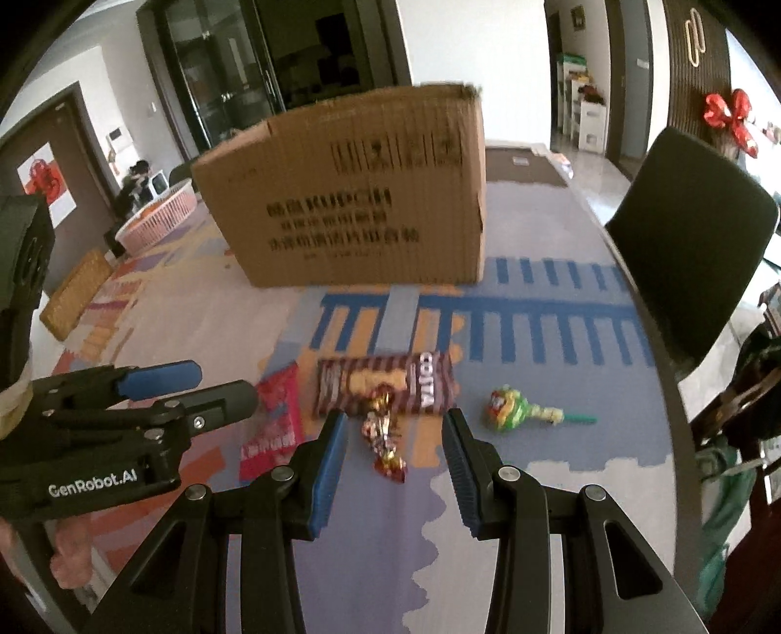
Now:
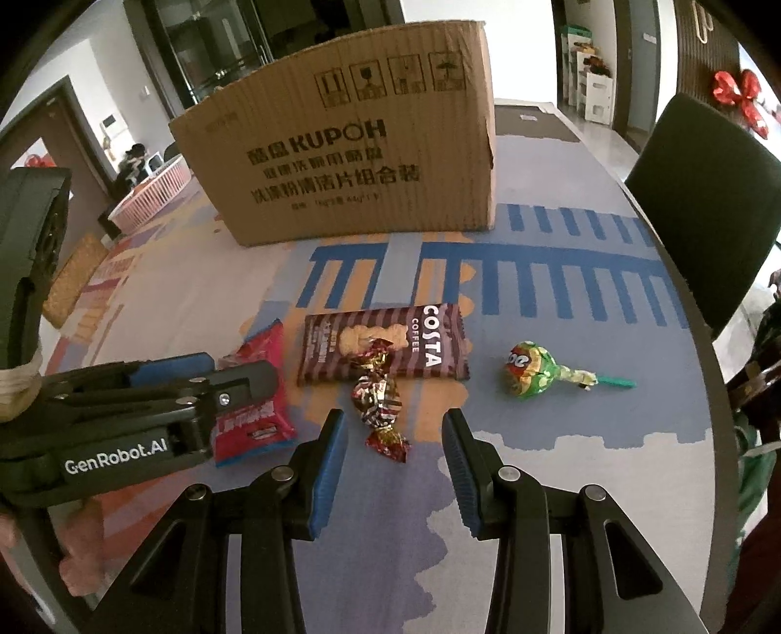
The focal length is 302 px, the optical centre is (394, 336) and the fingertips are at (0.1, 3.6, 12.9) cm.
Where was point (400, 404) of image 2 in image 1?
[400, 436]
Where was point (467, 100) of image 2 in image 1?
[462, 174]
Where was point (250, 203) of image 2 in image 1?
[266, 249]
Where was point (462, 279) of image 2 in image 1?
[454, 329]
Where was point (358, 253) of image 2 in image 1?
[362, 302]
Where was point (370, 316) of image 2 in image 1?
[375, 361]
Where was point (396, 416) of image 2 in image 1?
[397, 446]
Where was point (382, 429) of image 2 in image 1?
[386, 456]
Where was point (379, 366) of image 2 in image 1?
[383, 406]
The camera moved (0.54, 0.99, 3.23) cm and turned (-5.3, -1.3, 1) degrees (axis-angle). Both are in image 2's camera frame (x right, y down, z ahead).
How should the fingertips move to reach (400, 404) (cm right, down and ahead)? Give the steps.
Same point in image 1: (400, 436)
Lens distortion: small
Corrected for the turn = (400, 436) rotated by (5.3, 1.3, -1) degrees = (408, 406)
Disparity in x = 408 - 400 = 8 px, too small to triangulate
Depth: about 13.6 cm
Right of the camera = (x - centre x) * depth / focal length = (400 - 394) * 13.6 / 302 = 0.3 cm
Down from the camera = (y - centre y) * depth / focal length = (404 - 336) * 13.6 / 302 = 3.1 cm
Offset = (right, down, depth) - fingertips = (0.3, 3.1, 13.6) - (0.1, 3.6, 12.9) = (0.2, -0.5, 0.7) cm
Between the fingers? maybe
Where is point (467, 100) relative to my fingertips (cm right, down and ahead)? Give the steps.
Same point in image 1: (462, 174)
Lens distortion: too large to triangulate
Depth: about 11.8 cm
Right of the camera: about 3.8 cm
Down from the camera: about -12.3 cm
Offset = (right, down, depth) - fingertips = (3.8, -12.3, 11.8) - (0.1, 3.6, 12.9) = (3.7, -15.9, -1.1) cm
Between the fingers? no
